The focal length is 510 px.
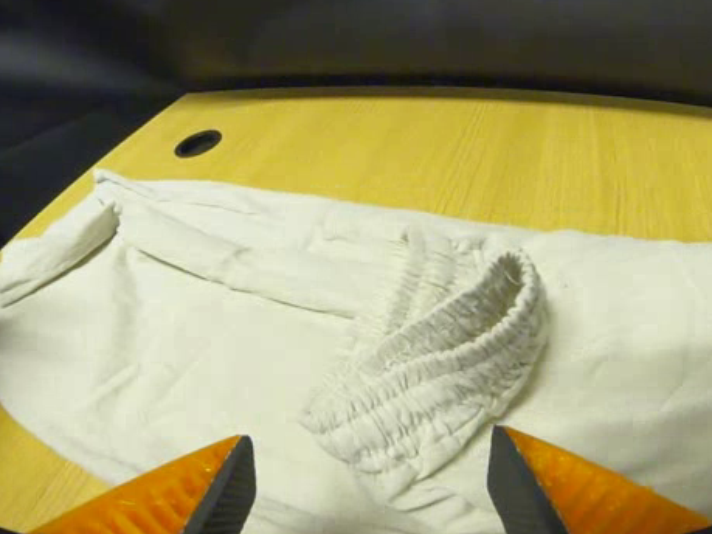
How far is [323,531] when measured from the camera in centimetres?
18.8

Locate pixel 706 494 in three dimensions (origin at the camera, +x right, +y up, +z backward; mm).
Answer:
(137, -105, -141)

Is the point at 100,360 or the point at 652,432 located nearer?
the point at 652,432

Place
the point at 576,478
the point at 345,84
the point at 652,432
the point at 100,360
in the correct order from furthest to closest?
the point at 345,84 > the point at 100,360 > the point at 652,432 > the point at 576,478

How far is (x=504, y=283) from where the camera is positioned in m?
0.192

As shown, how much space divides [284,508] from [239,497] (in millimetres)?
89

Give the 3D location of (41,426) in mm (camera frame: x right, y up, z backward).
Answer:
(-199, -118, -256)

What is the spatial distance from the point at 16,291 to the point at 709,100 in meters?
0.663

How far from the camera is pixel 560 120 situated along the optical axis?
40.0 cm

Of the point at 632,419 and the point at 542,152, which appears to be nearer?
the point at 632,419

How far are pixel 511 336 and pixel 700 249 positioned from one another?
0.143 metres

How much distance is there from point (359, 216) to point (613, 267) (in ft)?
0.568

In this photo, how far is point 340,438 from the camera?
0.188m

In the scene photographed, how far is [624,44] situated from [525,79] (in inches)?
4.34

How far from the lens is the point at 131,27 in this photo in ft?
1.551

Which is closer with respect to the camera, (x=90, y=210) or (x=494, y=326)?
(x=494, y=326)

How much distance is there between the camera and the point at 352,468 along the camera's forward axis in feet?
0.628

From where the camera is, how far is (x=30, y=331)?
31.8 centimetres

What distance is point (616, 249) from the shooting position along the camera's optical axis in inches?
9.72

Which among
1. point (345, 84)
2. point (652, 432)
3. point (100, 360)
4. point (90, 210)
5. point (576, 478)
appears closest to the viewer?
point (576, 478)

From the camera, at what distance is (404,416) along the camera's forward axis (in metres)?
0.190

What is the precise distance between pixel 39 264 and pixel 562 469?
1.379 ft

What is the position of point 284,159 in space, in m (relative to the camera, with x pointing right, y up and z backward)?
(-0.065, 0.110, -0.439)
